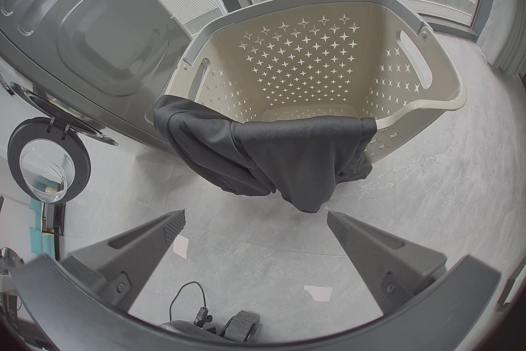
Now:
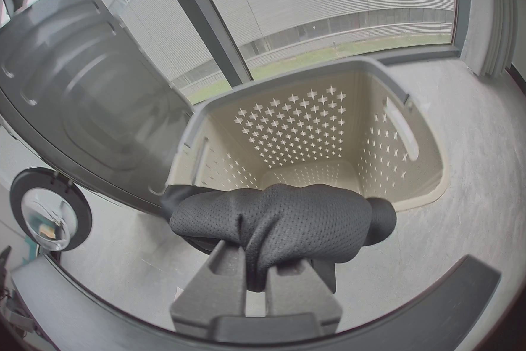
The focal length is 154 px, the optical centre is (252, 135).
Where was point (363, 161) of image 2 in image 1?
[369, 104]
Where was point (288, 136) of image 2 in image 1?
[294, 69]
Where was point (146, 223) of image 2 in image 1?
[143, 166]
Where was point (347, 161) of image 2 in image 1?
[352, 107]
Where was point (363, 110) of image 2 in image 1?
[375, 46]
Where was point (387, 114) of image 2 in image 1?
[400, 47]
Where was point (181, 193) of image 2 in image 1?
[177, 104]
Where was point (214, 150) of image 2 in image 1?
[215, 74]
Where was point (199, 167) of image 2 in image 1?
[198, 87]
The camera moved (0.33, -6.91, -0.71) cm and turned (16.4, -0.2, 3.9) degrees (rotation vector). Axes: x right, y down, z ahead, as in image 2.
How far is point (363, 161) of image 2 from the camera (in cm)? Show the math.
Same point in image 1: (369, 104)
Lens distortion: too large to triangulate
Depth ≈ 34.8 cm
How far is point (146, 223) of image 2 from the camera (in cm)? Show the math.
Same point in image 1: (143, 166)
Lens distortion: too large to triangulate
Depth ≈ 64.5 cm
